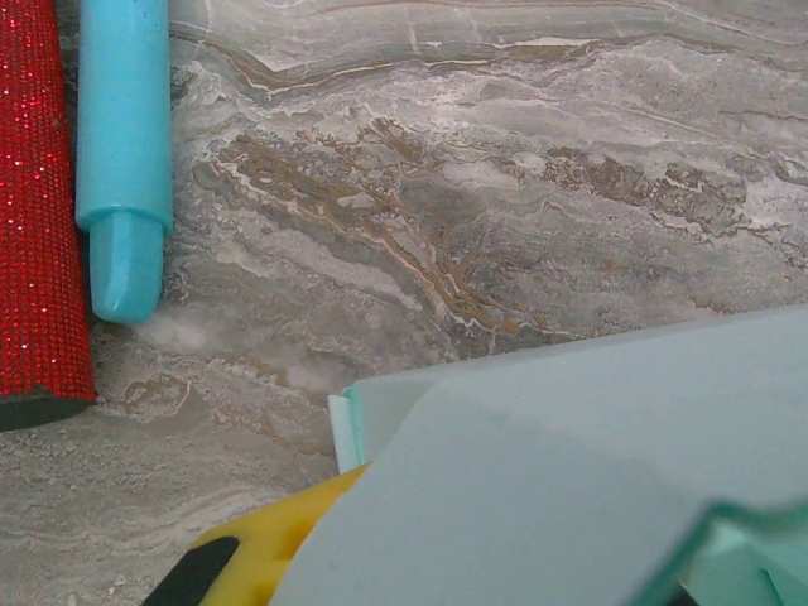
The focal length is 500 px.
Query: Seen from the camera, would moving rightward make the gripper's sideways miss of the blue tube at 124,63 worse?
Result: yes
Query: Left or right: which direction should I push the red glitter tube at 46,369 to widen its gap from the photo's centre line?
Result: left
Query: Shifting the gripper to the camera's left: is that moving closer to the blue tube at 124,63?
Result: yes
Query: In the camera image, which side of the red glitter tube at 46,369, right or left, is the one farther from the gripper?
Result: left
